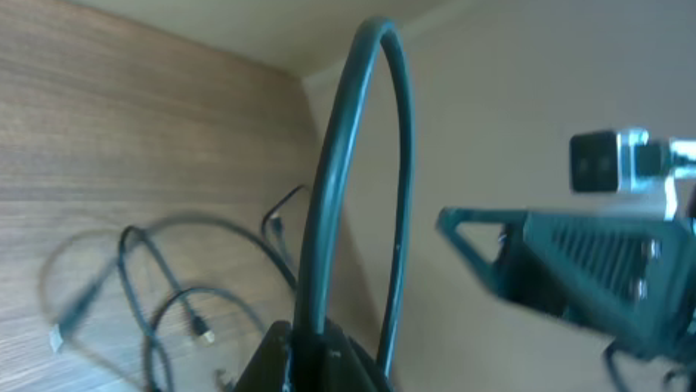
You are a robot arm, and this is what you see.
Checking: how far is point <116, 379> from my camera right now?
Roughly 0.42m.
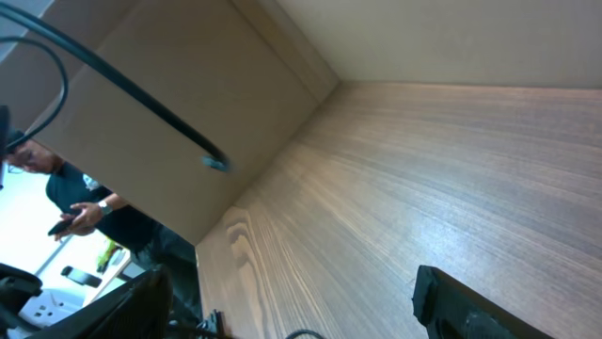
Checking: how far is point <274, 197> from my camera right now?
Roughly 0.90m.
